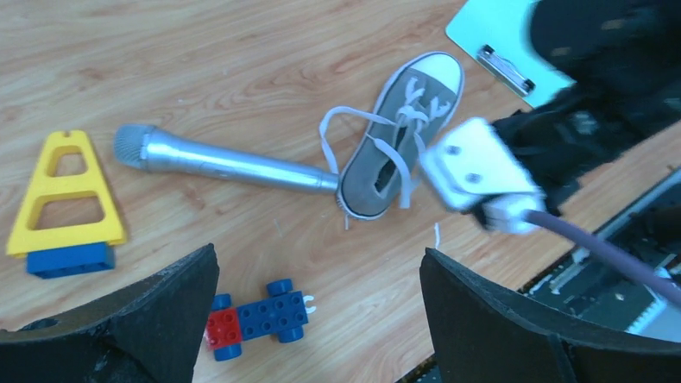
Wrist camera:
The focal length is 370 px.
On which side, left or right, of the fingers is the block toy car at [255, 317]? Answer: left
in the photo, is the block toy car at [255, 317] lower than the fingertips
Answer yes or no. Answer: Yes
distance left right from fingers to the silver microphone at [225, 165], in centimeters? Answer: left 9.9
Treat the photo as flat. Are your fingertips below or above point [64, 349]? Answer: Above
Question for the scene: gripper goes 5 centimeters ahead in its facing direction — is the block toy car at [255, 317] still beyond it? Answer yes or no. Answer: Yes
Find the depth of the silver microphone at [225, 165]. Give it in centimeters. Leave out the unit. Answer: 39.0
